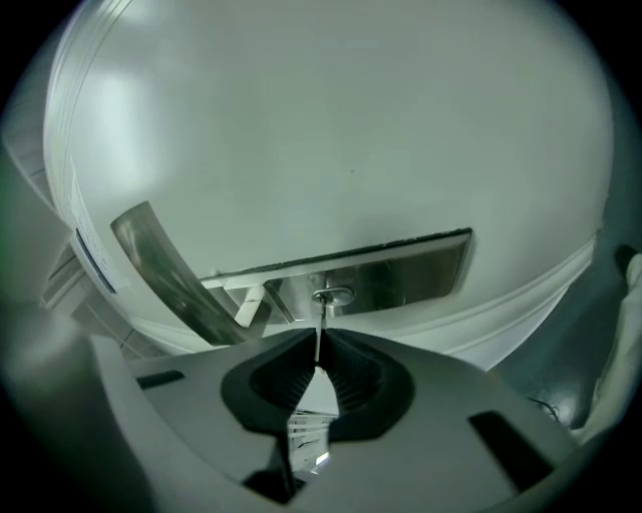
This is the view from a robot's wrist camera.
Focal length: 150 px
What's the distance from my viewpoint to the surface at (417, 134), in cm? 7.2 centimetres, roughly.
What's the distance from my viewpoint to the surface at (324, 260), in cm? 12.2 centimetres, roughly.
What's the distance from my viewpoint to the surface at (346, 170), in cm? 8.9 centimetres, roughly.
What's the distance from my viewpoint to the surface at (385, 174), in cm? 8.8 centimetres, roughly.
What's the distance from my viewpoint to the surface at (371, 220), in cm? 10.6 centimetres, roughly.
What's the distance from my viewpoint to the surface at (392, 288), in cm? 12.9 centimetres, roughly.
